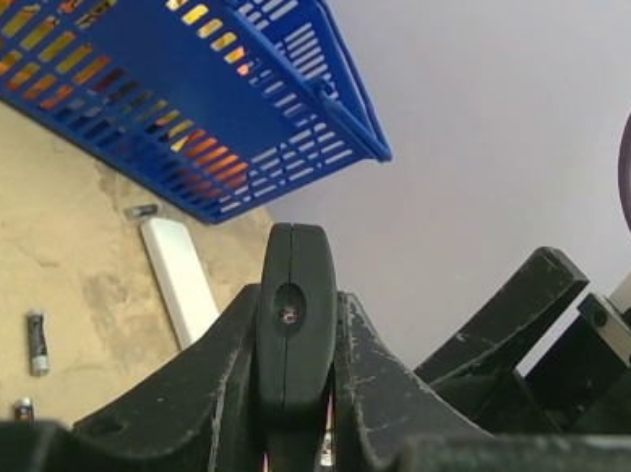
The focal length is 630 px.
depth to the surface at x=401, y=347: 83.3 centimetres.
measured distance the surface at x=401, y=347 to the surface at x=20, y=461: 81.8 centimetres.
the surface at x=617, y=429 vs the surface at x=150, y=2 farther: The surface at x=150, y=2.
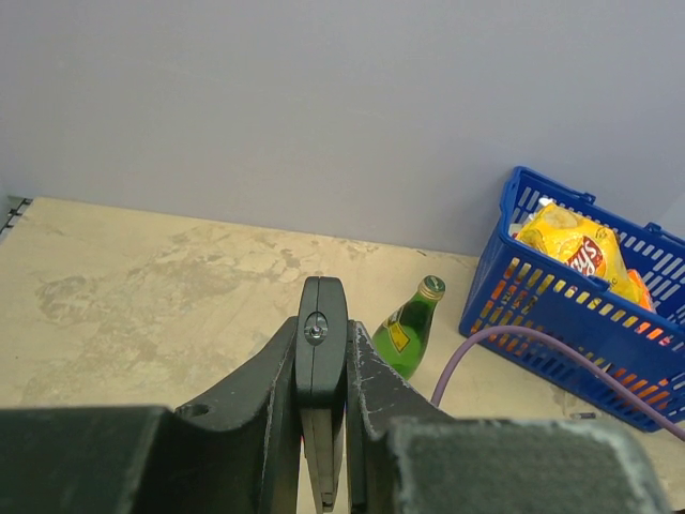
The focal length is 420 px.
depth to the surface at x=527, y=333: 60.9 centimetres.
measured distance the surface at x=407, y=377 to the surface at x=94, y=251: 46.9 centimetres.
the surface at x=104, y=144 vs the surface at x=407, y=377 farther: The surface at x=104, y=144.
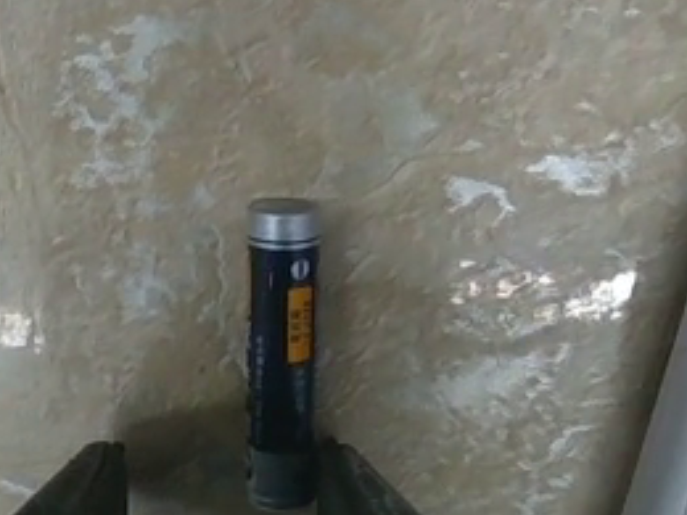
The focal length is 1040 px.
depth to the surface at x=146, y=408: 14.7 centimetres.
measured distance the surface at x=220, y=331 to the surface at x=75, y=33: 4.4 centimetres.
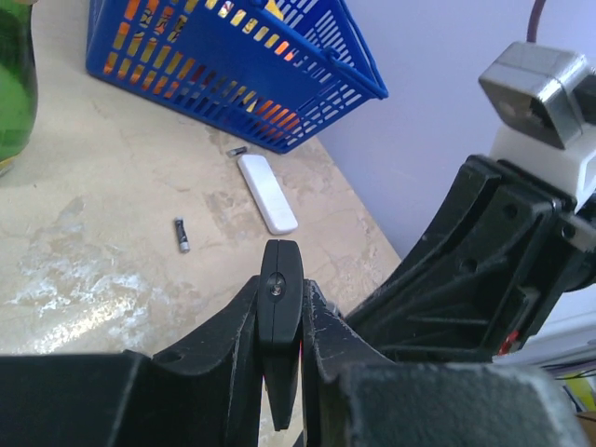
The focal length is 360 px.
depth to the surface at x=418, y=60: 67.9 centimetres.
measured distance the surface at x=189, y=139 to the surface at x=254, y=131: 11.4 centimetres.
